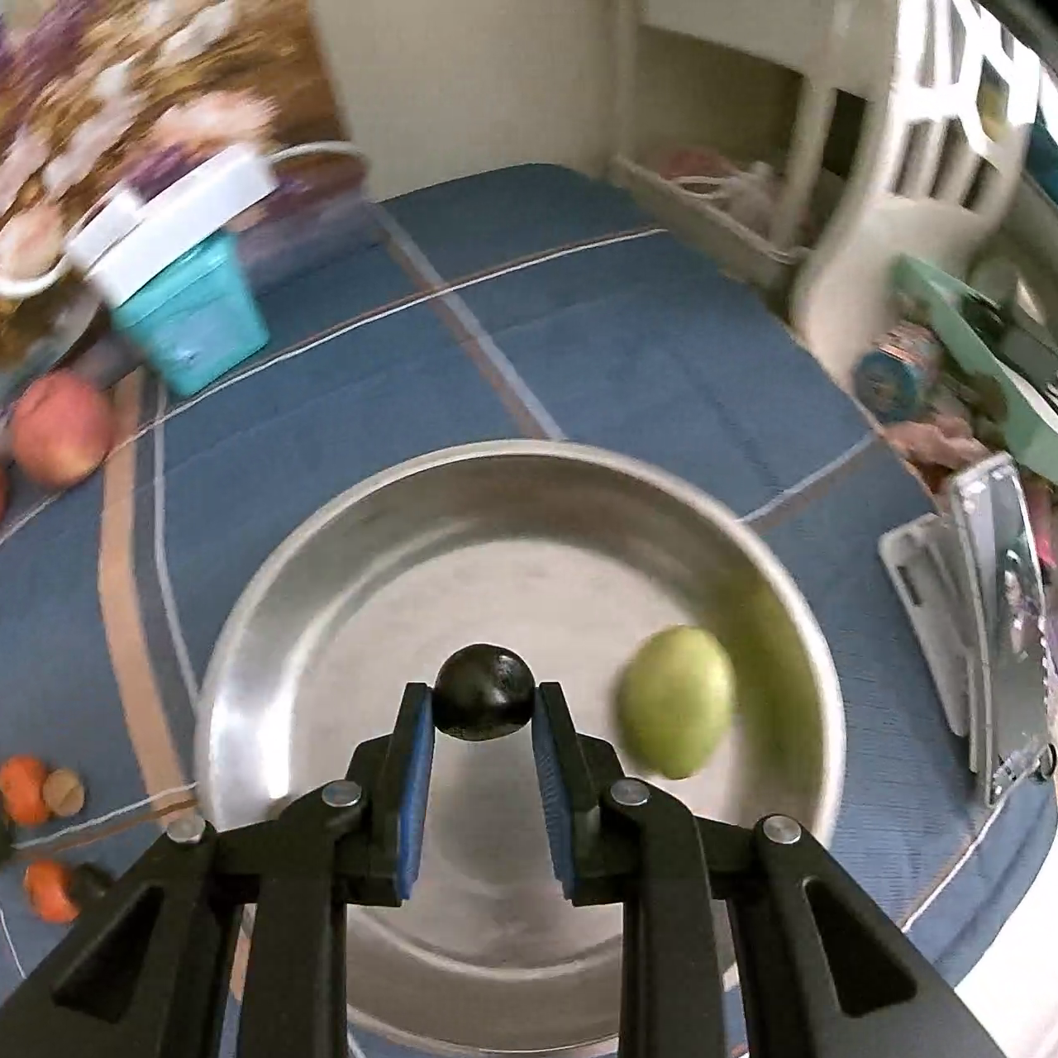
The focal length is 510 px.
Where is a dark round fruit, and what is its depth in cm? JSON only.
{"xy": [483, 690], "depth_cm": 12.1}
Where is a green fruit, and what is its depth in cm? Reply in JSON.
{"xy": [678, 699], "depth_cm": 15.6}
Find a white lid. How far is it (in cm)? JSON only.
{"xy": [179, 221], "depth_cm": 19.4}
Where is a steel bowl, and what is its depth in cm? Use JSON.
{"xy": [347, 579], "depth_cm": 20.6}
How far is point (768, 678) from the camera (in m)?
0.17
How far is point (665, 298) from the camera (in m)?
0.28
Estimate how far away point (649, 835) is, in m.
0.06
